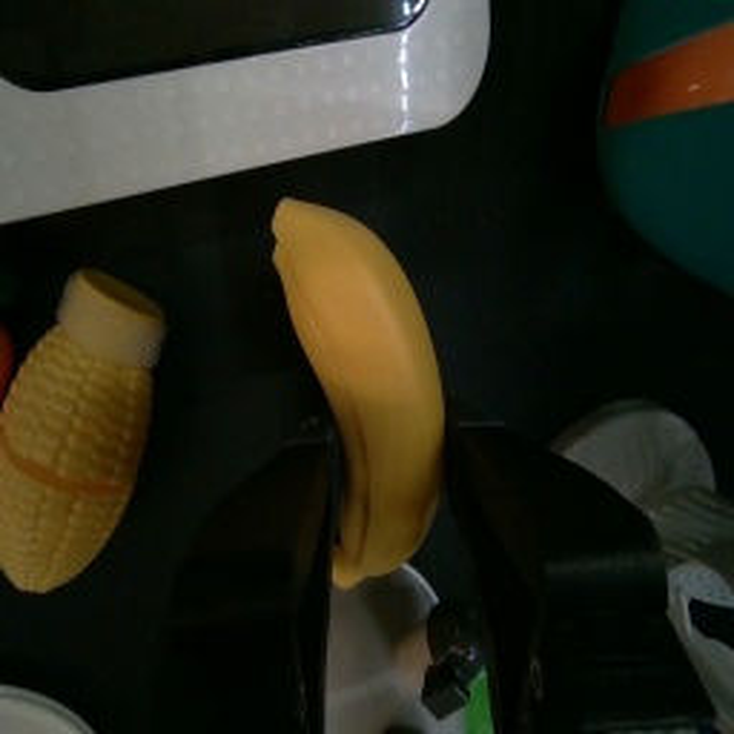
Could you check which is nearer to the camera, the spot at pixel (x=331, y=44) or the spot at pixel (x=500, y=374)? the spot at pixel (x=331, y=44)
Estimate how far the spot at pixel (x=500, y=374) lies from the banana at (x=359, y=359) in the physical scene. In millimeters, please. about 105 mm
Let me know the depth of the banana at (x=359, y=359). In millimeters, please. about 112 mm
How far off is the spot at pixel (x=207, y=291) from whoever took this picture (millimeters)? about 155 mm
Does the spot at pixel (x=259, y=139) lie farther from the camera than the spot at pixel (x=250, y=325)? no
the depth at the spot at pixel (x=422, y=53) (millimeters)? about 127 mm
